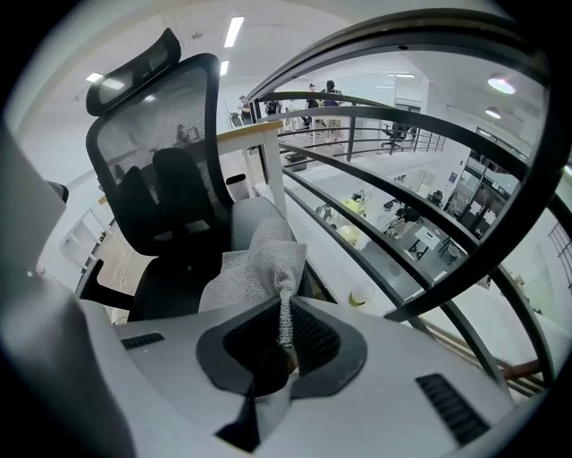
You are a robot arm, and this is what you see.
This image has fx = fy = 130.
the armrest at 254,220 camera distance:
18.7 centimeters
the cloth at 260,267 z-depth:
12.9 centimeters
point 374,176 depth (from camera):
32.0 centimeters
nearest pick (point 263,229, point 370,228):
Point 263,229
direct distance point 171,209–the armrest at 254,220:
33.4 centimeters
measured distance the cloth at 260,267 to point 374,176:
37.5 centimeters
